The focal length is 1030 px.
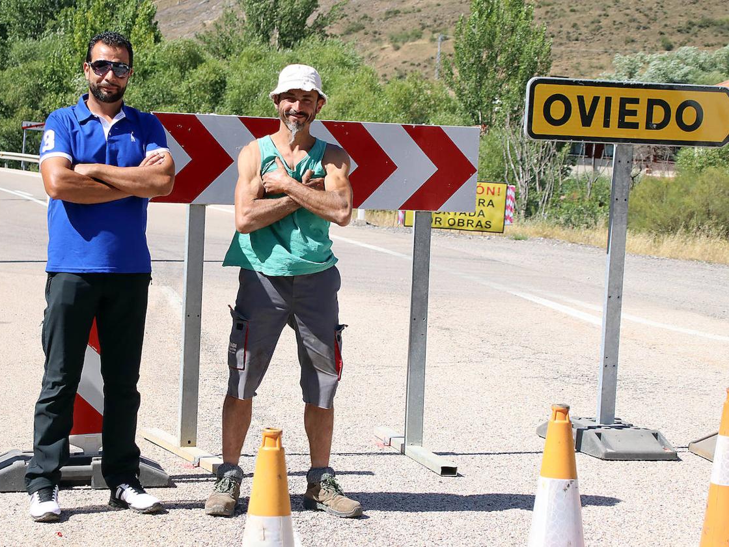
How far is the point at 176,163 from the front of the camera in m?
5.28

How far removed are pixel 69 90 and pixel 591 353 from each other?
55976 millimetres

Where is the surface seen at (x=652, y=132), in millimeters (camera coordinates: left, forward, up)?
(-1742, 6228, 852)

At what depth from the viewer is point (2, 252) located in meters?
15.5

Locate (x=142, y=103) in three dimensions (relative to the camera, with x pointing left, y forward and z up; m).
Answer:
(11.95, 55.54, 9.15)

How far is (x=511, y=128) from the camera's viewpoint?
3641cm

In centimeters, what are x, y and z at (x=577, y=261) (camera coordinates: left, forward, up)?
(-396, 1915, 22)

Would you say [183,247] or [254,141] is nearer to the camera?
[254,141]

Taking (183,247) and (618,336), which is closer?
(618,336)

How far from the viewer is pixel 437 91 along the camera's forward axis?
4398 cm

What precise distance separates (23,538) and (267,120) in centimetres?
235

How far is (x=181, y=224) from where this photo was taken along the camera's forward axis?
2165cm

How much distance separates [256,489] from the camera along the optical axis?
3514mm

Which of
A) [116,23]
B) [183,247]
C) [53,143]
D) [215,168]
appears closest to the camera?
[53,143]

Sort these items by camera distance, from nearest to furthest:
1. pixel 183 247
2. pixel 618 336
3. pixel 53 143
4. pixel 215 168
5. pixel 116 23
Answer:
pixel 53 143 < pixel 215 168 < pixel 618 336 < pixel 183 247 < pixel 116 23

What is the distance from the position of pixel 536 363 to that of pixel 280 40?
6196 centimetres

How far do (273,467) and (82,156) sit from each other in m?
1.76

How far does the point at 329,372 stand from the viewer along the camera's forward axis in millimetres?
4747

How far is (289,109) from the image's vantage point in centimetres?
458

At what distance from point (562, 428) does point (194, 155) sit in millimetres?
2405

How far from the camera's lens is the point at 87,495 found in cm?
475

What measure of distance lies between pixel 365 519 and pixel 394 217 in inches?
828
